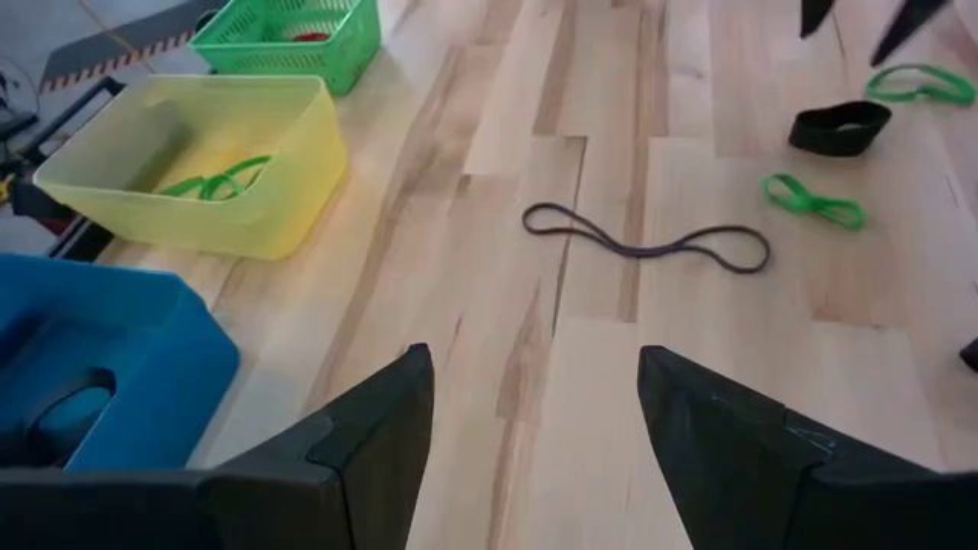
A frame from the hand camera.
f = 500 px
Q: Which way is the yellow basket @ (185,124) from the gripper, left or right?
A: left
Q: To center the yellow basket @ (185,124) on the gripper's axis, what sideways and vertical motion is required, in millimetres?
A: left: 277mm, up: 37mm
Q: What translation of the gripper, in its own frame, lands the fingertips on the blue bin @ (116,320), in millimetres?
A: left: 259mm, down: 80mm, forward: 197mm
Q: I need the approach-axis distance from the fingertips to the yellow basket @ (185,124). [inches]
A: about 13.6in
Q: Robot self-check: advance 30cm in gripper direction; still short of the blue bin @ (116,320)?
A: no
